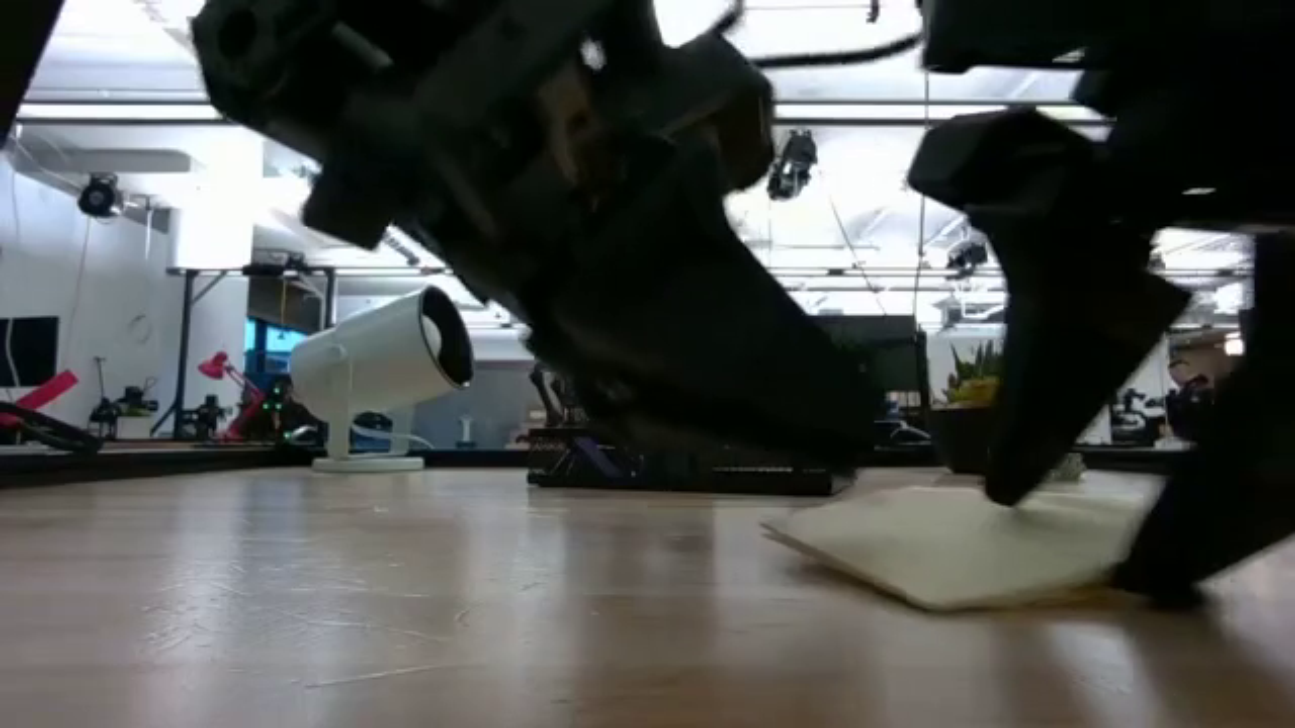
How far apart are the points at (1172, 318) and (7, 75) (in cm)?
54.3
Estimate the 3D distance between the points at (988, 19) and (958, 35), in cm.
0.9
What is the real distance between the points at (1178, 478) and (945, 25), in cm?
9.6
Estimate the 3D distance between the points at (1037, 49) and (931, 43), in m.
0.021
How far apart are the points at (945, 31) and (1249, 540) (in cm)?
11.1
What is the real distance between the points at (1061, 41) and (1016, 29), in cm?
2.3
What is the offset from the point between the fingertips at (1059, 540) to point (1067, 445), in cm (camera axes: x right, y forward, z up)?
1.3, 1.8, 2.0
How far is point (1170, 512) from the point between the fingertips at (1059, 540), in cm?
3.2
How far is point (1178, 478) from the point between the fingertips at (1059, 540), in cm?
3.6
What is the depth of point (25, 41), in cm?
36.1
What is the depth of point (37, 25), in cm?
36.1
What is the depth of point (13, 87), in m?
0.365
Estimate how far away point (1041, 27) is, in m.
0.103
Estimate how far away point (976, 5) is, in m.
0.117
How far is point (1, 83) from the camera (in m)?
0.360
